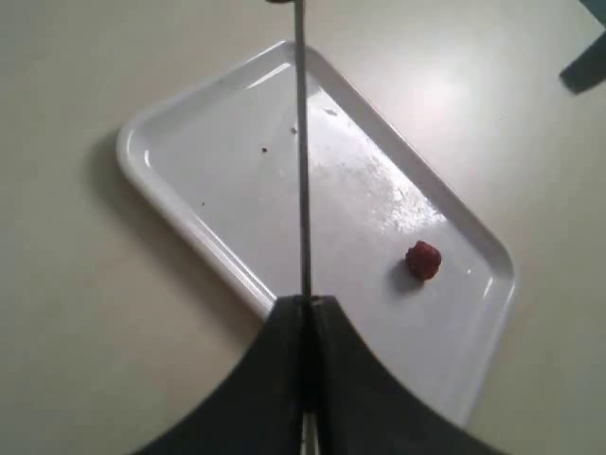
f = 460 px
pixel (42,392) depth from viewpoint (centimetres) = 20
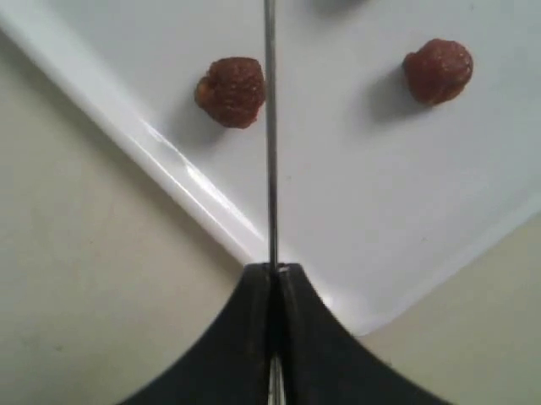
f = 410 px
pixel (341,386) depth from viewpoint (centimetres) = 6
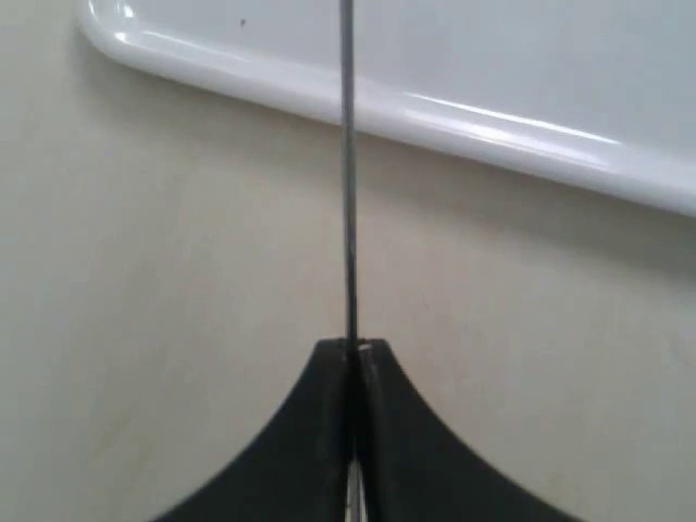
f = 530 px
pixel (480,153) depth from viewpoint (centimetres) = 16
